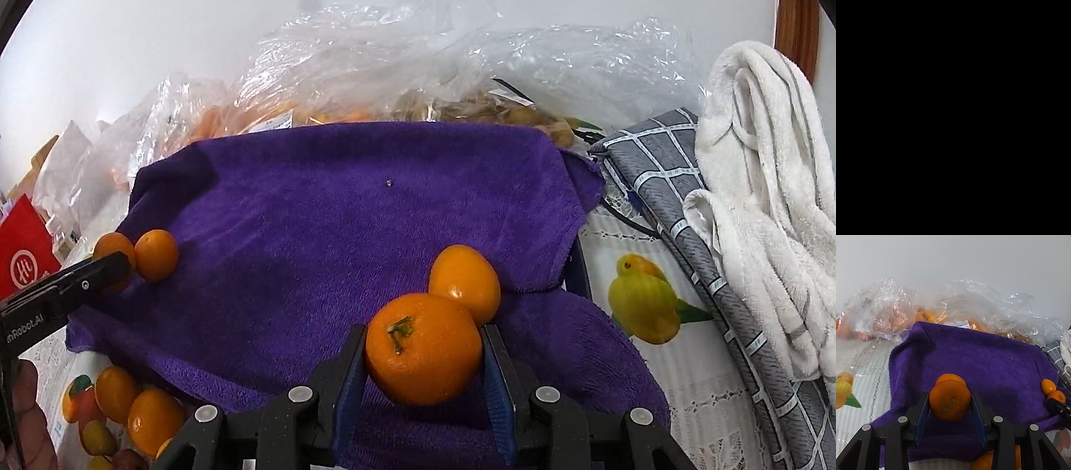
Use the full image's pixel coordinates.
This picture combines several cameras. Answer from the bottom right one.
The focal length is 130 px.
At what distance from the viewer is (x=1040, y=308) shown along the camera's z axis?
0.368 m

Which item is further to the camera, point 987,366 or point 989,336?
point 989,336

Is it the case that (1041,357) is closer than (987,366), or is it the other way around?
(987,366)

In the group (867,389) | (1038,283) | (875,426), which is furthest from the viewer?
(1038,283)

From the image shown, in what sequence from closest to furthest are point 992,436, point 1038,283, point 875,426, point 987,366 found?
1. point 992,436
2. point 875,426
3. point 987,366
4. point 1038,283

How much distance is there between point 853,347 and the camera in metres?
0.186

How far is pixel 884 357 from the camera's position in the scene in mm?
190

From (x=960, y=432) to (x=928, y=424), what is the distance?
38mm

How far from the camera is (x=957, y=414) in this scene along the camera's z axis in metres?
0.097

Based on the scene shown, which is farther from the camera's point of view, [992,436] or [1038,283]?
[1038,283]

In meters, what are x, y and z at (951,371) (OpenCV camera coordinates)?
(-0.004, 0.030, 0.196)

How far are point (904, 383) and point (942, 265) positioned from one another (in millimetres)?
299

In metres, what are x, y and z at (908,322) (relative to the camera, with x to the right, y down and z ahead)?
(-0.083, -0.056, 0.216)

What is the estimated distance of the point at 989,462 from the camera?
80 millimetres

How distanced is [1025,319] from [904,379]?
326 millimetres

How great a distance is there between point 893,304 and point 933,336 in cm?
10.6

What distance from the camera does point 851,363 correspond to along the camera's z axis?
158mm

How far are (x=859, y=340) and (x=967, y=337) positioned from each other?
227 millimetres

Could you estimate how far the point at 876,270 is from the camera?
9.39 inches

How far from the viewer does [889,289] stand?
0.687 ft

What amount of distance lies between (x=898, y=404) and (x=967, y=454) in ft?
0.274

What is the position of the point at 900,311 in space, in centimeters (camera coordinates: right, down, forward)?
(-10.2, -8.3, 22.2)

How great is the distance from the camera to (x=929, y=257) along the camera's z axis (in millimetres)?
249
